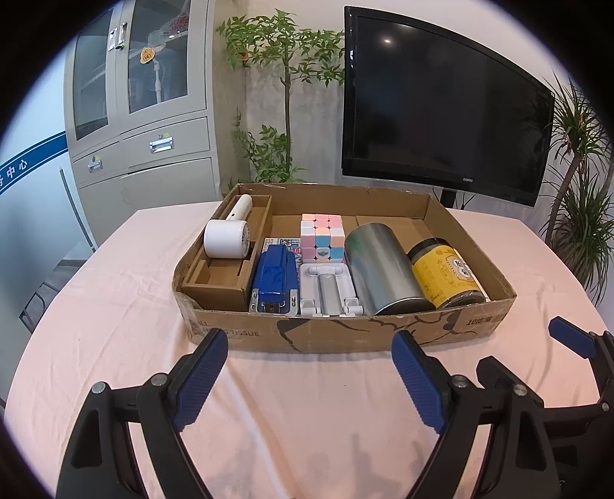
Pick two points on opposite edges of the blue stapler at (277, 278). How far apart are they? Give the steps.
Physical size ≈ 5.0 cm
Edge pixels: (254, 277), (298, 280)
Apparent size = √((298 - 254)² + (280 - 277)²) = 44 px
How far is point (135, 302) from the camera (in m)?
0.307
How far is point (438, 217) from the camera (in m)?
0.436
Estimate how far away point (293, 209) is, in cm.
49.6
